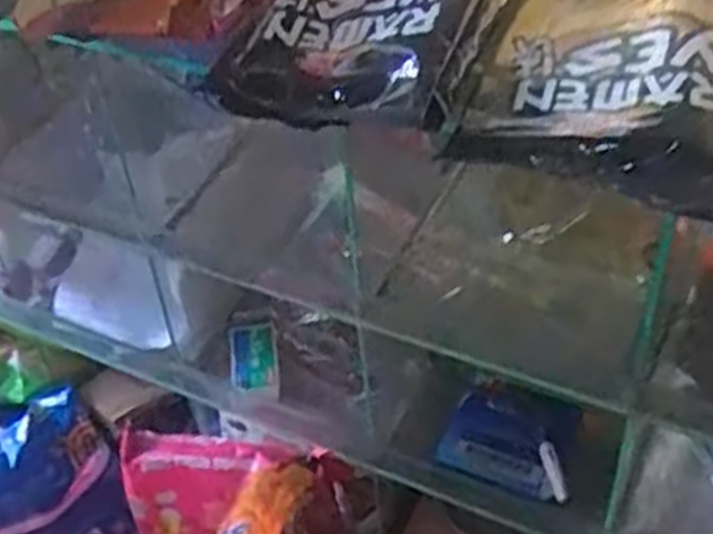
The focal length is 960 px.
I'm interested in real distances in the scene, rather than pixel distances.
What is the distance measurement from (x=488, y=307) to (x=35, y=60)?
0.330 metres

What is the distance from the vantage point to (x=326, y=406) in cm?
59.9

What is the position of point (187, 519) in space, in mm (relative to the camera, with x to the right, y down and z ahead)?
(-102, 152, 579)

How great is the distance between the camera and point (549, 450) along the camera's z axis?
1.718ft

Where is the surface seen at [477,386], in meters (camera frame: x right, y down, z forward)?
(0.070, 0.069, 0.570)

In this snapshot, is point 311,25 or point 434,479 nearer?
point 311,25

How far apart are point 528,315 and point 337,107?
12.60 inches

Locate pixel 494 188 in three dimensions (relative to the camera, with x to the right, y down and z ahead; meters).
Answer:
(0.078, -0.045, 0.548)

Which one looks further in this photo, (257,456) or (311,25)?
(257,456)

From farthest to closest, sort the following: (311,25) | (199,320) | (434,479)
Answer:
(199,320), (434,479), (311,25)

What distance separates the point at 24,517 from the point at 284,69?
1.186 ft

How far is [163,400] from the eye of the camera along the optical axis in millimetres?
689

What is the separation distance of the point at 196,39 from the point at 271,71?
1.55 inches

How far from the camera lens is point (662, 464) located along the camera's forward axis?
54.0cm

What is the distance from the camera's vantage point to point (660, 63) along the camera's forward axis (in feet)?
1.124

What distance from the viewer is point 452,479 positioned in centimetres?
53.6

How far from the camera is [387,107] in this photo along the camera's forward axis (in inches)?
13.55

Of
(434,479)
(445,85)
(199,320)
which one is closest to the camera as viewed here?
(445,85)

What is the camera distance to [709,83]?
33.1 centimetres

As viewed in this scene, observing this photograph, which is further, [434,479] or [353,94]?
[434,479]

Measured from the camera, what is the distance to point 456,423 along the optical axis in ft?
1.825

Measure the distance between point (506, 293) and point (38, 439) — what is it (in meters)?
0.310

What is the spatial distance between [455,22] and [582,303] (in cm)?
30.3
